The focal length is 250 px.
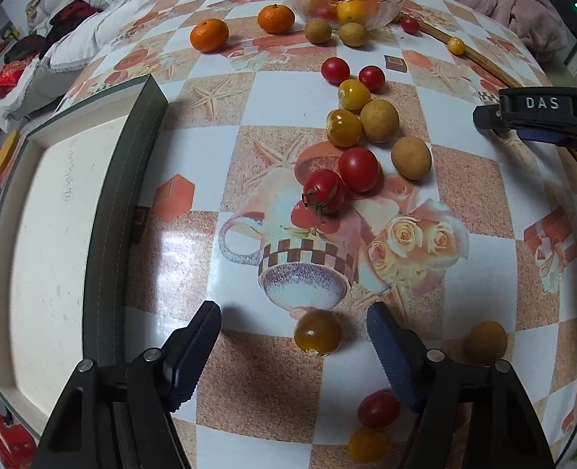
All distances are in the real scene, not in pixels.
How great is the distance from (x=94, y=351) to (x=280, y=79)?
0.729ft

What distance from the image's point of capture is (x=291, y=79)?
171 millimetres

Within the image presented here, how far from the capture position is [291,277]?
12.8 centimetres

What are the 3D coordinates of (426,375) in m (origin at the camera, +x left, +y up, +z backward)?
(-0.045, -0.046, -0.063)

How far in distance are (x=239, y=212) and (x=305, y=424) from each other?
0.407 ft

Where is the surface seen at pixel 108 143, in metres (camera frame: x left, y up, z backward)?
(0.155, 0.079, -0.164)

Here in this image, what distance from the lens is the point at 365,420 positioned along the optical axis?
93 millimetres

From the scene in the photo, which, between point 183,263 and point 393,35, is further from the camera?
point 393,35

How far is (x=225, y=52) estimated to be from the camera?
191 mm

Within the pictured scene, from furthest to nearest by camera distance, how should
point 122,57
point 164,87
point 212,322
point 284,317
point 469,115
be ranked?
point 122,57 > point 164,87 > point 469,115 > point 284,317 > point 212,322

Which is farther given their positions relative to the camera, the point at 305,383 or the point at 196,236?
the point at 196,236

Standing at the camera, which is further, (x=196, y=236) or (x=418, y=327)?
(x=196, y=236)

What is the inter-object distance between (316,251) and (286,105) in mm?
107

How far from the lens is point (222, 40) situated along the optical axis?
0.182 metres

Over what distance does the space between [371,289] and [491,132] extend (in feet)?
0.584

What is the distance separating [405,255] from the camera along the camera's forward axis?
0.127 metres

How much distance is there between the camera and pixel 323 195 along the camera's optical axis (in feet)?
0.398

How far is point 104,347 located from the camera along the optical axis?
10.2 centimetres

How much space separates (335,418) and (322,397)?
1.5 centimetres

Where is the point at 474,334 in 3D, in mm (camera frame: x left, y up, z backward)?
(-101, -54, -100)

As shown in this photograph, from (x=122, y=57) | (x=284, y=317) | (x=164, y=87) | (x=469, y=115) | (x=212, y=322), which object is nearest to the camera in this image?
(x=212, y=322)

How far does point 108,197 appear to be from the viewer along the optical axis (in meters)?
0.116

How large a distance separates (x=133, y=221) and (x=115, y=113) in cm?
12.0
